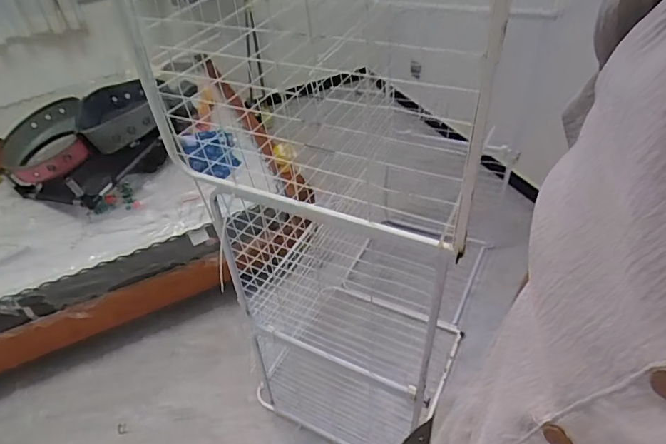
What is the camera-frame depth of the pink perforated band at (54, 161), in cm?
172.7
